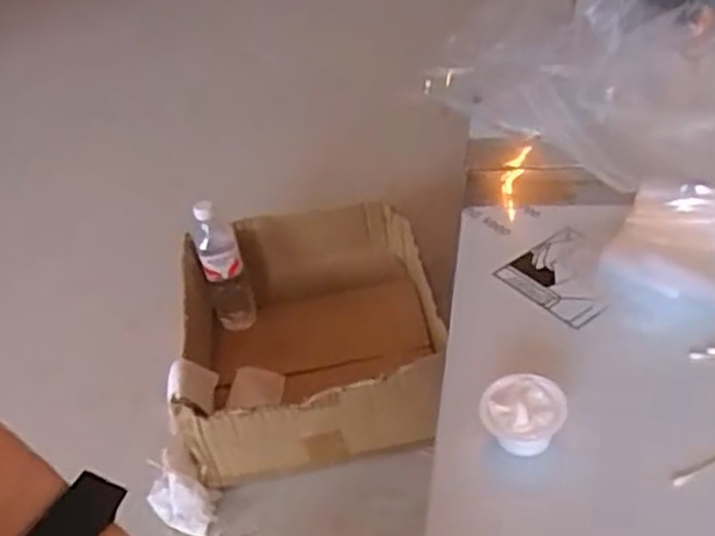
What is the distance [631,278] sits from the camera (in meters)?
0.590

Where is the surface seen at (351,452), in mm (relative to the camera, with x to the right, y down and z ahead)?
(-8, 242, 1039)

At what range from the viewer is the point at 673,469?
0.475m

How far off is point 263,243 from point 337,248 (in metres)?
0.123

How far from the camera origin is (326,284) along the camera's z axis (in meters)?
1.385

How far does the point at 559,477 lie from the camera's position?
501 mm

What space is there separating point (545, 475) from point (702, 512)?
98 mm

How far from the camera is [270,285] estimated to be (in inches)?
54.83

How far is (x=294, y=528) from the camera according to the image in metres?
1.003

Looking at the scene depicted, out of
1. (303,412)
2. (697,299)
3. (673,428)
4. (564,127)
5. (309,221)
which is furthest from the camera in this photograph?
(309,221)

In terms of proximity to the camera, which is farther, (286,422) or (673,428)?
(286,422)

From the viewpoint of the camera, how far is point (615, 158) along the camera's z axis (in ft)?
2.344

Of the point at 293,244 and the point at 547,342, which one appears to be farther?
the point at 293,244

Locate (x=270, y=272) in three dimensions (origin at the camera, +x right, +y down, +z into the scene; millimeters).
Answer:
(-151, 8, 1392)

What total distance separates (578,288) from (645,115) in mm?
174

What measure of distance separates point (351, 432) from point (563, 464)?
54.1 cm

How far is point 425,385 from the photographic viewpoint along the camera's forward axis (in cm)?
97.9

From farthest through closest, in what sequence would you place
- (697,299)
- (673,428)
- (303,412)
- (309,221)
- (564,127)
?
(309,221)
(303,412)
(564,127)
(697,299)
(673,428)

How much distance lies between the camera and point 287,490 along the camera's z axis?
1040 mm

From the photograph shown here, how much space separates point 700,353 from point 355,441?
57.3 centimetres

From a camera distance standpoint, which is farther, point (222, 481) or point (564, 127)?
point (222, 481)

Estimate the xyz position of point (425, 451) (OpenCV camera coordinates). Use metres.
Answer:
(0.090, 0.245, 1.049)

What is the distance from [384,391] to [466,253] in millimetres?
360
